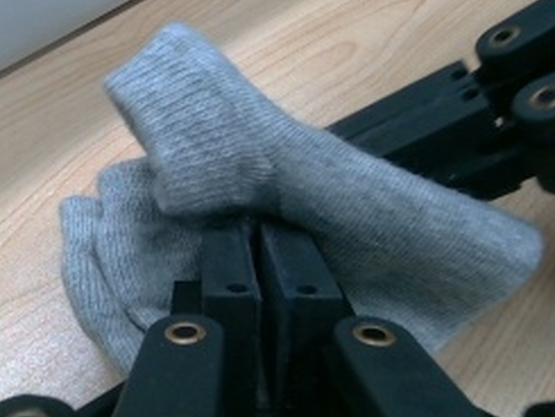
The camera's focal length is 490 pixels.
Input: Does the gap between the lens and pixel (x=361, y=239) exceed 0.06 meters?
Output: Yes
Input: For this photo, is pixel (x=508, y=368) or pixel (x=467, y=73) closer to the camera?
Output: Should be pixel (x=467, y=73).
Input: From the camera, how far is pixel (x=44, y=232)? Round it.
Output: Roughly 0.12 meters from the viewpoint.
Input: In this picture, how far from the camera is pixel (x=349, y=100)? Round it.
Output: 0.17 meters, roughly.
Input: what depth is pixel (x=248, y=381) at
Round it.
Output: Pixel (x=248, y=381) sits about 0.07 meters away.
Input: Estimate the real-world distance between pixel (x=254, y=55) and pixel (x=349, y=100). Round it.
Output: Best guess: 0.04 meters.
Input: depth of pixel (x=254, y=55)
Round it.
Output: Roughly 0.18 meters from the viewpoint.
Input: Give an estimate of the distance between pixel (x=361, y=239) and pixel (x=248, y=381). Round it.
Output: The distance is about 0.03 meters.
